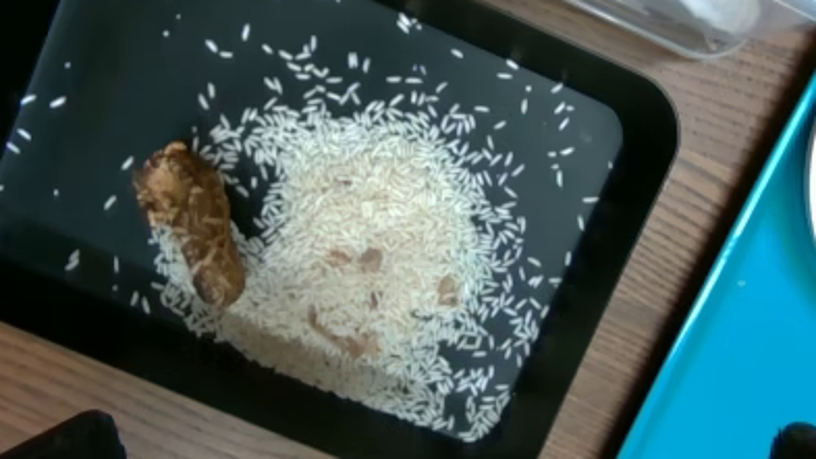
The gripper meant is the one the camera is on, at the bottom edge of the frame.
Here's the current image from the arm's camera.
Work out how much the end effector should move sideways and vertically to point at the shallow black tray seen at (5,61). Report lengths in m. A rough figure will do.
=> left by 0.18 m / up by 0.01 m
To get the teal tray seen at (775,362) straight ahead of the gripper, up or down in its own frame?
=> down
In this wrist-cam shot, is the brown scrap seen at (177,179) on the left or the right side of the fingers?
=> left
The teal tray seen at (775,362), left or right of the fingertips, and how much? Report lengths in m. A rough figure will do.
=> right by 0.15 m
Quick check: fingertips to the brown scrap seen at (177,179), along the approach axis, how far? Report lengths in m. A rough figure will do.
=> 0.18 m
